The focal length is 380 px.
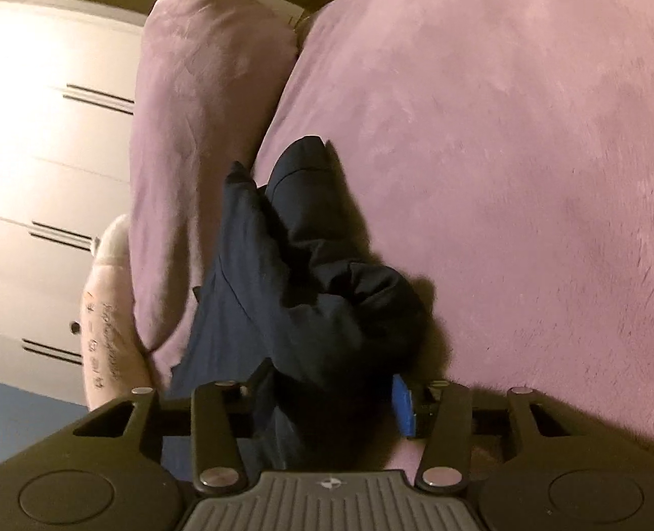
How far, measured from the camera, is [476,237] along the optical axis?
0.443ft

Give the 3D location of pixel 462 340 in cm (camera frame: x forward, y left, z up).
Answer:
(13.0, -4.9, -2.7)

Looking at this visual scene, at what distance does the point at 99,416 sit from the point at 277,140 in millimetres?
393

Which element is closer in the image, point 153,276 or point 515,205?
point 515,205

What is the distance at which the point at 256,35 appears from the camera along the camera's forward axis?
17.33 inches

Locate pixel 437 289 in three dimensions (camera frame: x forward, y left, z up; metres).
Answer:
(0.145, -0.044, -0.009)

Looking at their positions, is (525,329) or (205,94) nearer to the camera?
(525,329)

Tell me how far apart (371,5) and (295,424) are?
34.0cm

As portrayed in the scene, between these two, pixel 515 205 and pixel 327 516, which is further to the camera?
pixel 515 205

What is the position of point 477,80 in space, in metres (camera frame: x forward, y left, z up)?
(0.150, -0.069, 0.086)

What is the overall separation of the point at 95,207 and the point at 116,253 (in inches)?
58.65

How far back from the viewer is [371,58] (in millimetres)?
254

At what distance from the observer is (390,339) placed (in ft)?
0.42

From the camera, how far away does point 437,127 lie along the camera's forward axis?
0.566ft

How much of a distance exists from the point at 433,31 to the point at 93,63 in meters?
2.04

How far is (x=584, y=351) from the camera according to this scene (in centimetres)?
8.1

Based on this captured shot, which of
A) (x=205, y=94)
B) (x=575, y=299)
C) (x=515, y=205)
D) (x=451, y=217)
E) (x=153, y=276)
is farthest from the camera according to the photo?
(x=153, y=276)

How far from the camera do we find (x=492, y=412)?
0.08 m

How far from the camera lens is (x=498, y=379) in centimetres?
11.0

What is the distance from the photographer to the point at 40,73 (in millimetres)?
1386

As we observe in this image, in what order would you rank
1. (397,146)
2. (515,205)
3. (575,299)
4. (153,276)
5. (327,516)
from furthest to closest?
(153,276)
(397,146)
(515,205)
(575,299)
(327,516)

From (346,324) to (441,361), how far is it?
0.04m

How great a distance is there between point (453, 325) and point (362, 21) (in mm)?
289
